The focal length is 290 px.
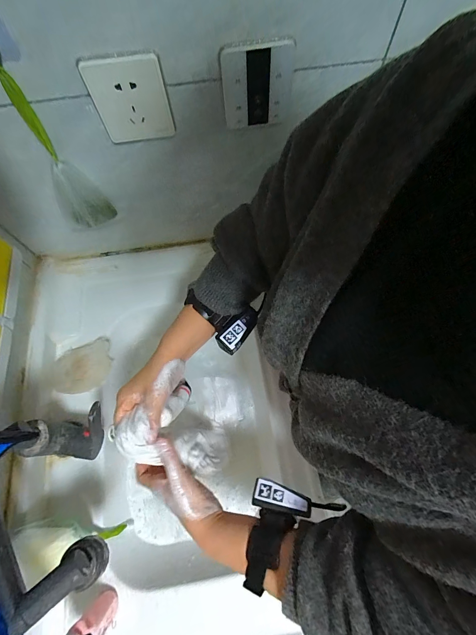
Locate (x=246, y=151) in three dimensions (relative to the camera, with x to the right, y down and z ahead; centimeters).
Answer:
(1.4, -25.6, 45.4)

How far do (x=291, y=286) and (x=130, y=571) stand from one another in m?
0.505

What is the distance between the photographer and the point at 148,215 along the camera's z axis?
561 millimetres

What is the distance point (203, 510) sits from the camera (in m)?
0.346

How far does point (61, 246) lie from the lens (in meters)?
0.581

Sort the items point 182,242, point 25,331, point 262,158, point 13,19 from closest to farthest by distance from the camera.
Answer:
point 13,19
point 262,158
point 25,331
point 182,242

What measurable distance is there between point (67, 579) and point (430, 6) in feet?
2.271

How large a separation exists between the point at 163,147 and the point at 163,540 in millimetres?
645

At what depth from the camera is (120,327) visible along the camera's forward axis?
1.986 ft

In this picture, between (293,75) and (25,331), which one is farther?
(25,331)

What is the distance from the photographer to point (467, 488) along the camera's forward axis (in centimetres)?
14.2

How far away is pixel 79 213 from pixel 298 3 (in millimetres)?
391

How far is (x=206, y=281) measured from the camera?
404 mm

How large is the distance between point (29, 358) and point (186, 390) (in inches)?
12.74

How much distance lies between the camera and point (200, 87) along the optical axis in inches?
14.35

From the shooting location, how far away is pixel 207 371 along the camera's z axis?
0.624 meters

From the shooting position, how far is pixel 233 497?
526 mm

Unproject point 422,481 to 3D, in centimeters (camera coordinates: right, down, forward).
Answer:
(10.4, 9.2, 16.0)

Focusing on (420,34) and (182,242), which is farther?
(182,242)

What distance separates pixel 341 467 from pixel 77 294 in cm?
58.7

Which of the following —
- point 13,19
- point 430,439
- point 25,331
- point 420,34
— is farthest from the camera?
point 25,331

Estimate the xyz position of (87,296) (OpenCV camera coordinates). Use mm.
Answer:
(-314, -42, 612)

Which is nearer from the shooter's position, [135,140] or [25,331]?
[135,140]
